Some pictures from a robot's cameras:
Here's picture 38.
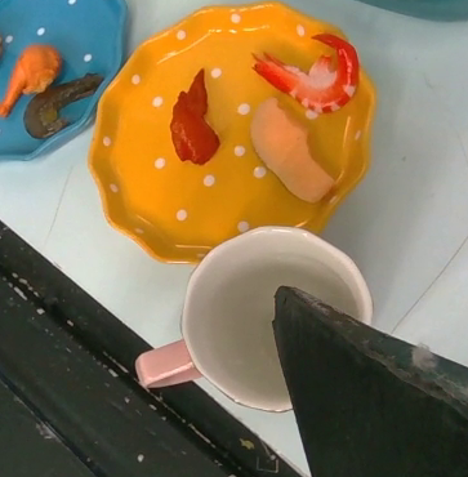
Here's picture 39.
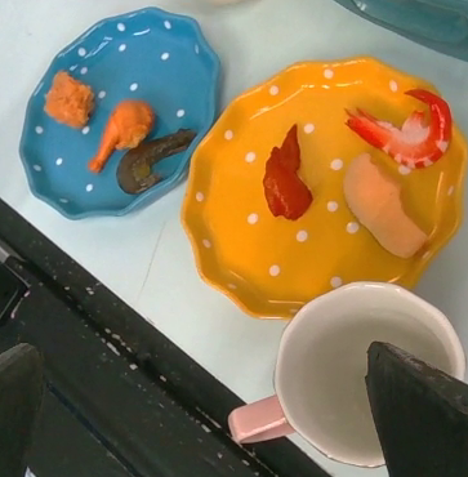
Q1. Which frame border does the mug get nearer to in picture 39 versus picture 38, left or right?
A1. Right.

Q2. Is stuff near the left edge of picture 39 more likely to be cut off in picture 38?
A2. Yes.

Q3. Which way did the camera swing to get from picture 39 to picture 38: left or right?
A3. Right.

